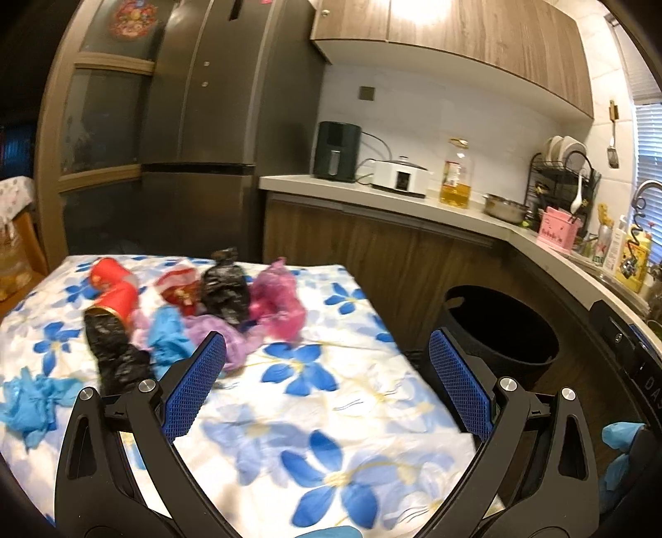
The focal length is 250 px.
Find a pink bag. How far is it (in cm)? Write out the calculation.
Pixel: (277, 307)
Endpoints: (264, 269), (286, 341)
Size in pixels = √((286 - 264)² + (341 - 269)²) = 75 px
True size ≈ 10.1 cm
Distance from the camera = focal length × true size / size in pixels = 250 × 10.1 / 75 = 33.7 cm
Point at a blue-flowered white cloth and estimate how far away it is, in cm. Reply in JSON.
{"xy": [327, 432], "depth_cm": 20.8}
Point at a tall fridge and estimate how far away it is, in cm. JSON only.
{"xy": [233, 102], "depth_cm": 74.6}
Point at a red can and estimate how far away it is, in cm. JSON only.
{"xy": [118, 301], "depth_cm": 24.6}
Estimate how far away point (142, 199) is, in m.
1.040
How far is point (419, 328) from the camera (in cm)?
99.8
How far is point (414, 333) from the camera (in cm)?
101.4
